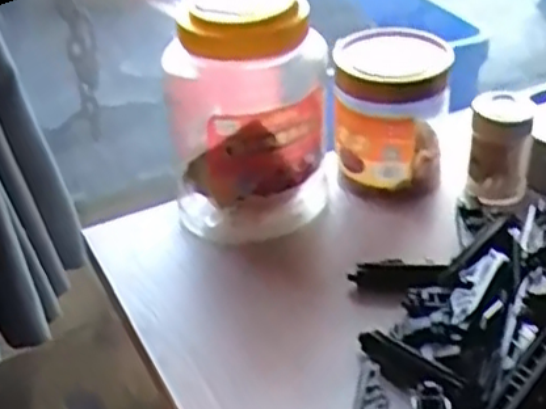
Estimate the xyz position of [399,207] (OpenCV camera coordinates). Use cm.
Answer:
(10.0, 0.3, 64.7)

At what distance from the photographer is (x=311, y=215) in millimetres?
631

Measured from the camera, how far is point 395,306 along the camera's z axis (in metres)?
0.523

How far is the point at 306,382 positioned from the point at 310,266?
0.123 meters

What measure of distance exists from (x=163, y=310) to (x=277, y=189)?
0.118 metres

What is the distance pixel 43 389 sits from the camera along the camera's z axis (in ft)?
4.332

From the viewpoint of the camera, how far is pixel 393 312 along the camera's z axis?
1.709 feet

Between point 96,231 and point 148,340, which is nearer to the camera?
point 148,340

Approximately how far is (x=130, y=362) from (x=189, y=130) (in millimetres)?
663

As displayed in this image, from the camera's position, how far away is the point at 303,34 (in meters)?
0.563

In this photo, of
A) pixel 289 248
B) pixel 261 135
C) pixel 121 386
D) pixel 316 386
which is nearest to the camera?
pixel 316 386

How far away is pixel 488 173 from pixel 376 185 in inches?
3.38

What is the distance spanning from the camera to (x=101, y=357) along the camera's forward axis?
1.241m

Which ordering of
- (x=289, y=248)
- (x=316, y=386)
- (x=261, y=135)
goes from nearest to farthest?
(x=316, y=386) → (x=261, y=135) → (x=289, y=248)

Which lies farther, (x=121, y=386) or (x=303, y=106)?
(x=121, y=386)

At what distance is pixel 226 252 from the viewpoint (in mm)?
606

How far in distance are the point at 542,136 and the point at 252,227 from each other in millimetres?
237

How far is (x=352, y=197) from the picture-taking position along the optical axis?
25.46 inches

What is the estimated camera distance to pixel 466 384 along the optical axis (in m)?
0.445

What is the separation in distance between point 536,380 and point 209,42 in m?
0.299

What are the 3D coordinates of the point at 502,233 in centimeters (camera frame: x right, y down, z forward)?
(15.0, 1.9, 53.3)

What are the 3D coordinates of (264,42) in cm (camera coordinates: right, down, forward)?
(-0.6, -10.9, 55.6)
